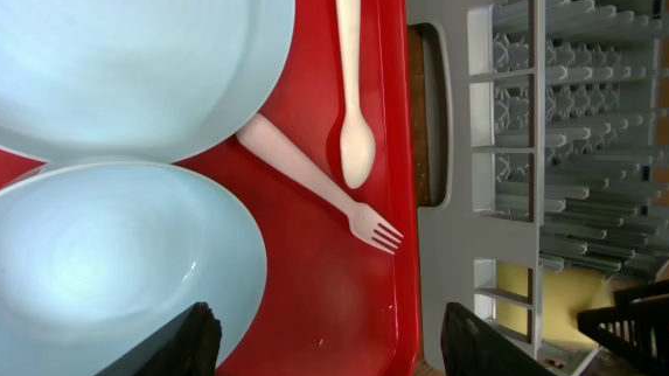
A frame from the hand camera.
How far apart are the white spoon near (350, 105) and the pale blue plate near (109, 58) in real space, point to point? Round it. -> 6 in
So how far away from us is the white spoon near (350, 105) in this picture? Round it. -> 11 in
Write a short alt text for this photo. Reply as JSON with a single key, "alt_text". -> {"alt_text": "Two pale blue dishes, a pale fork and a pale spoon on a red tray, next to a grey rack"}
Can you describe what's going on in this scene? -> A red tray holds two pale blue dishes on the left, with a pale fork and spoon lying beside them. To the right of the tray is a grey rack with slots and rows of prongs, like a dish rack. Dark gripper parts show at the bottom and right edges of the view.
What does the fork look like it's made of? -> Pale pinkish plastic
